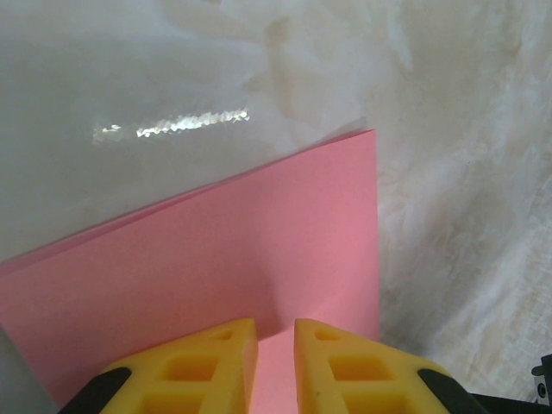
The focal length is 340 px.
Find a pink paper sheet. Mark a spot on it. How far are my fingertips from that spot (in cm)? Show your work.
Where the fingertips would meet: pixel (273, 333), depth ≈ 9.4 cm
Pink paper sheet: pixel (272, 245), depth ≈ 8.9 cm
Ahead = object depth − fingertip depth = 8.9 − 9.4 = -0.5 cm
Right of the fingertips ≈ 0.0 cm
Down from the fingertips ≈ -2.5 cm
Total distance = √(ahead² + right² + down²) = √((-0.5)² + 0.0² + (-2.5)²) = 2.5 cm
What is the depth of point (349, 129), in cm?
9.7
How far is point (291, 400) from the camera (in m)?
0.113
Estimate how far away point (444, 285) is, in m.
0.163
